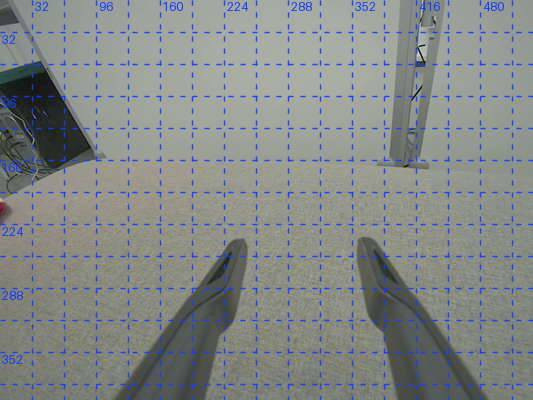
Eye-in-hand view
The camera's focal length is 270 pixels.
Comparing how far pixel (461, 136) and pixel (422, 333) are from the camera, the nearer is pixel (422, 333).
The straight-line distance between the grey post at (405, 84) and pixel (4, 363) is 65 cm.
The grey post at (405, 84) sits 51 cm from the camera.
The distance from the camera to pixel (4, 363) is 20 cm.
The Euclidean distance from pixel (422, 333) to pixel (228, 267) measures 6 cm.
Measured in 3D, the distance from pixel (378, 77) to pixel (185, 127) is 52 cm.
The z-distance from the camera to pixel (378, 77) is 52 cm.
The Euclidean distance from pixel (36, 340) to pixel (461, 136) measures 68 cm.
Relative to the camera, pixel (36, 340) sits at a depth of 21 cm.
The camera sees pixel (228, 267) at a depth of 9 cm.
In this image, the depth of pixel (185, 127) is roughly 80 cm.
